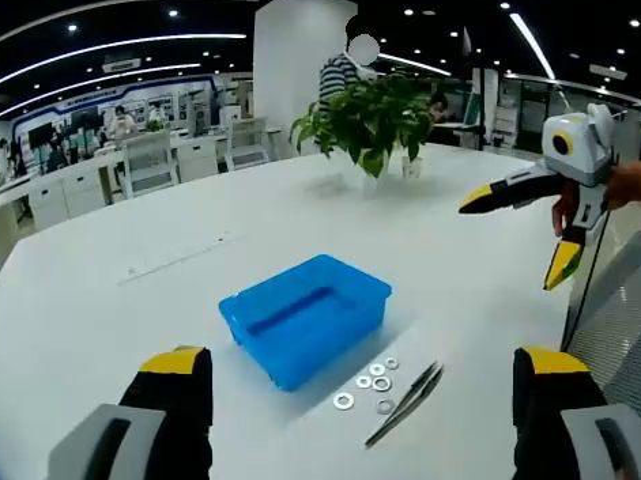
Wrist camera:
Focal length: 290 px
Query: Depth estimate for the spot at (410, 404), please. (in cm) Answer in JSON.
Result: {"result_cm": 23.2}
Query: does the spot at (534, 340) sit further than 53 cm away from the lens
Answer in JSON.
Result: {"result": false}
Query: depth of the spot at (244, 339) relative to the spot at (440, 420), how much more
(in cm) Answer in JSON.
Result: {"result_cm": 5.5}
